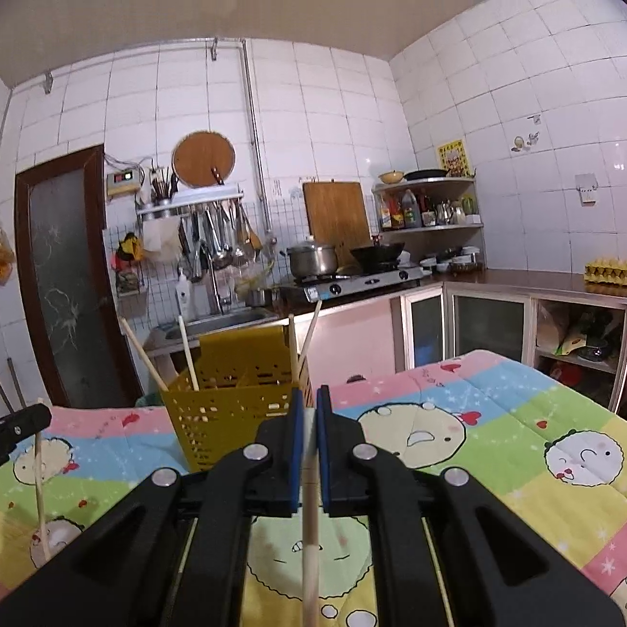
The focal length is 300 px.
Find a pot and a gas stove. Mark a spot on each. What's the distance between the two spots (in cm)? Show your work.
Pot: pixel (310, 257), depth ≈ 141.6 cm
Gas stove: pixel (340, 286), depth ≈ 136.4 cm
Gap across the image ≈ 19.7 cm
Depth gap = 141.6 - 136.4 = 5.2 cm
Straight-line distance = sqrt(gap across the image^2 + depth gap^2) = sqrt(19.7^2 + 5.2^2) = 20.4 cm
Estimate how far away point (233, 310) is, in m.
1.613
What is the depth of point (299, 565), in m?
0.184
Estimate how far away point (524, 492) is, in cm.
18.7
